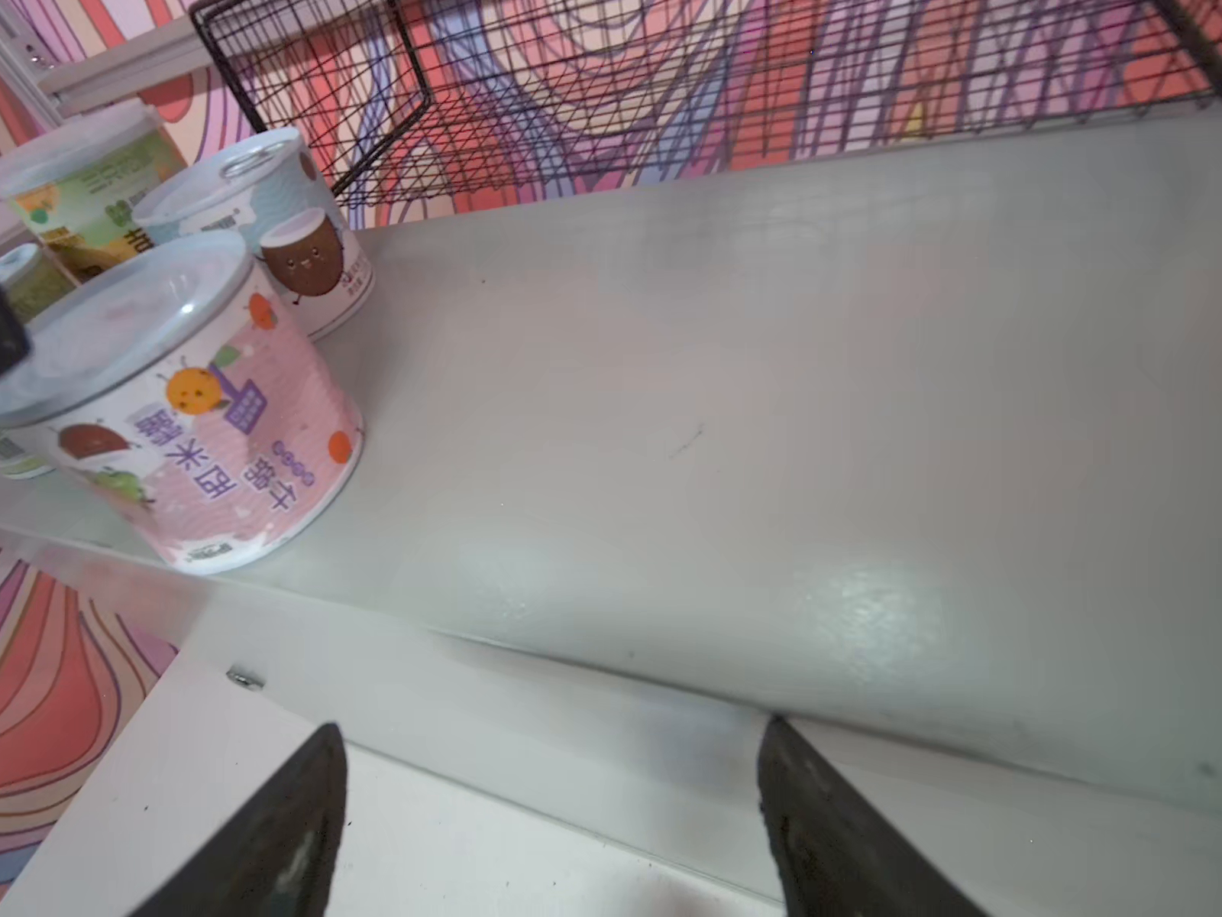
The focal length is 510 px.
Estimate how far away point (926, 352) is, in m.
0.130
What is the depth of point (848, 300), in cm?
14.9
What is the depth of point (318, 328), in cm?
23.1
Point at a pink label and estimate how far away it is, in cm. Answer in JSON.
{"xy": [219, 447], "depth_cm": 13.5}
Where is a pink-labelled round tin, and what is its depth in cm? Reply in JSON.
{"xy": [173, 393], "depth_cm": 12.4}
